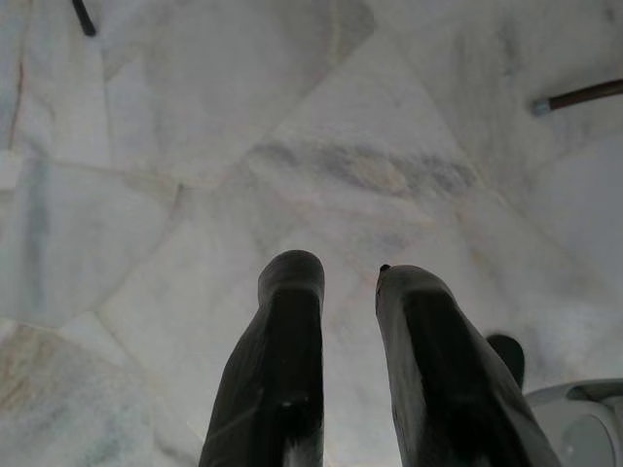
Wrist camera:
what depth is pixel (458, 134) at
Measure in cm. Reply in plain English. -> The distance between the lens and pixel (458, 134) is 67.9 centimeters.
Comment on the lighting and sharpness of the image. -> The image is dim and rather soft, with little fine detail.
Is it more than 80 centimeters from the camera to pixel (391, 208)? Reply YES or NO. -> NO.
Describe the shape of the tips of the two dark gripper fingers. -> The tips of the two dark fingers are rounded.
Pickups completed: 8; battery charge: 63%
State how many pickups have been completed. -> 8 pickups have been completed.
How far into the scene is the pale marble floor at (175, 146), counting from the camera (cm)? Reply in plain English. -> From where the picture was taken, the pale marble floor at (175, 146) is about 74.4 centimeters away.
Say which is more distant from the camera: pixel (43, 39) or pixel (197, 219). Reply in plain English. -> Out of pixel (43, 39) and pixel (197, 219), the one further from the camera is pixel (43, 39).
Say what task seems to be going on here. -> No clear task can be made out, as the open gripper is just pointed at the floor with nothing held between its fingers.
